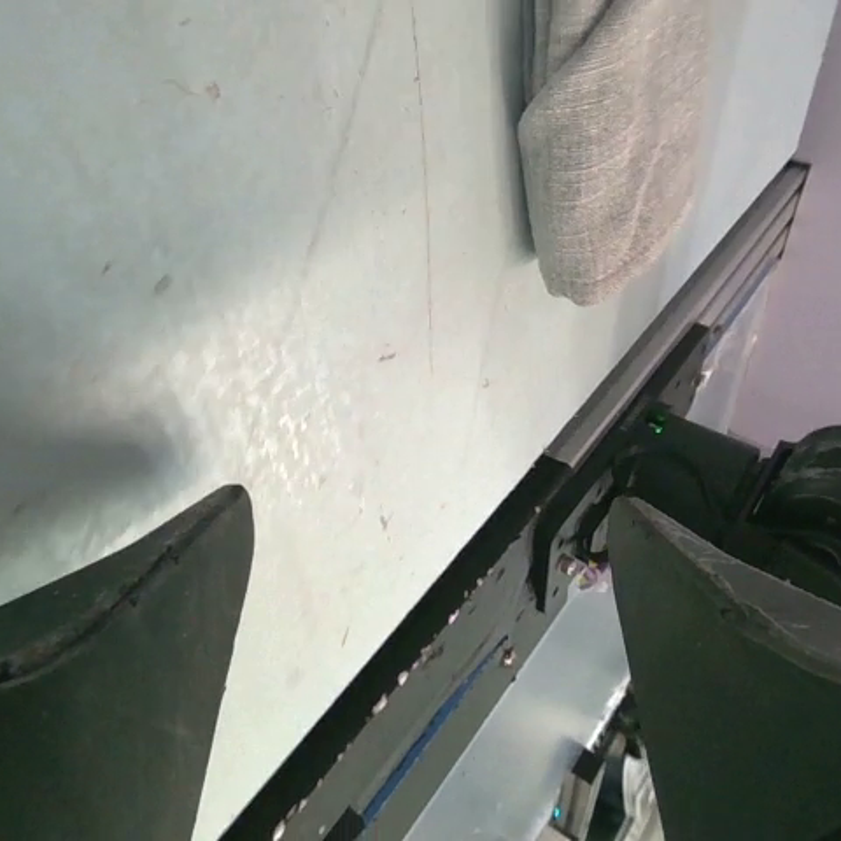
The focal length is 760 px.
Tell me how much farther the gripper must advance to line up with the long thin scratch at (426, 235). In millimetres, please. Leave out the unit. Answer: 76
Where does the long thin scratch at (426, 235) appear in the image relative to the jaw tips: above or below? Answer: above
